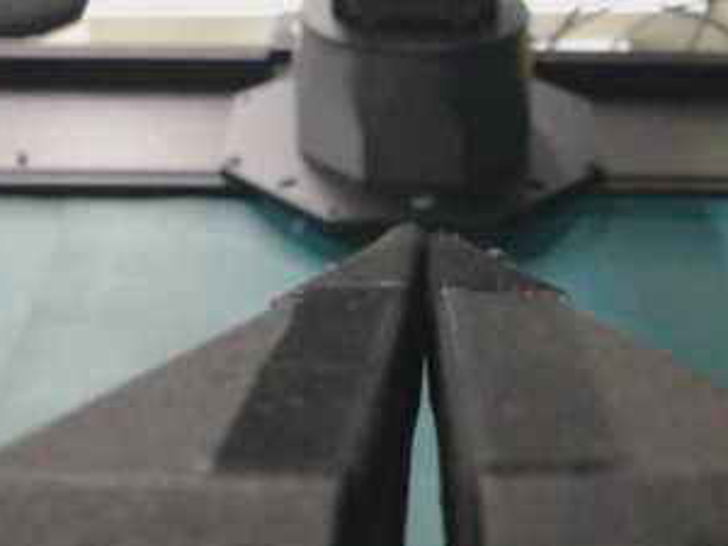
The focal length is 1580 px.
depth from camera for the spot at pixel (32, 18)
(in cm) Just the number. 173.3
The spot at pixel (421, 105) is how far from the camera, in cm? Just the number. 77.4
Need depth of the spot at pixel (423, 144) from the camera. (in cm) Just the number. 78.5
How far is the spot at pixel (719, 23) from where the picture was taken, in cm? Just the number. 114.4
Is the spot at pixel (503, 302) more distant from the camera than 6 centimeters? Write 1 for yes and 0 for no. 1
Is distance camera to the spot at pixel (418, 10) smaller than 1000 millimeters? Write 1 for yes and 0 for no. 1
